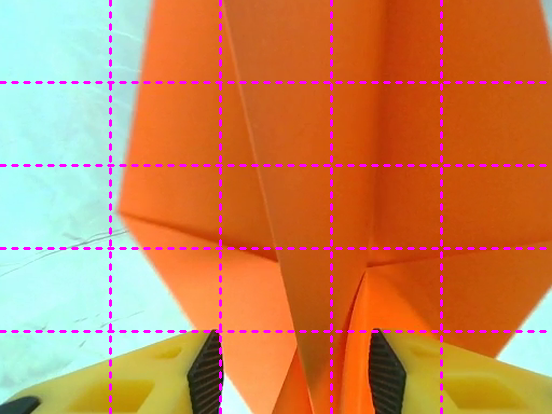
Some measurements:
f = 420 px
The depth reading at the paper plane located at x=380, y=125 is 0.105 metres.
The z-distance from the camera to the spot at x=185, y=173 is 0.117 metres.
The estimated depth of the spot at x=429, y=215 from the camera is 0.109 metres.
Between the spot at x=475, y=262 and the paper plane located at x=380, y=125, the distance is 0.043 metres.
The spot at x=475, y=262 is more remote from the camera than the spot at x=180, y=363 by 0.034 metres.
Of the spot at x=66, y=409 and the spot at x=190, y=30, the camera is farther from the spot at x=190, y=30.
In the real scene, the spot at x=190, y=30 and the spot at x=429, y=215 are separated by 0.078 metres, point to point.
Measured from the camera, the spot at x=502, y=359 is 0.118 metres away.
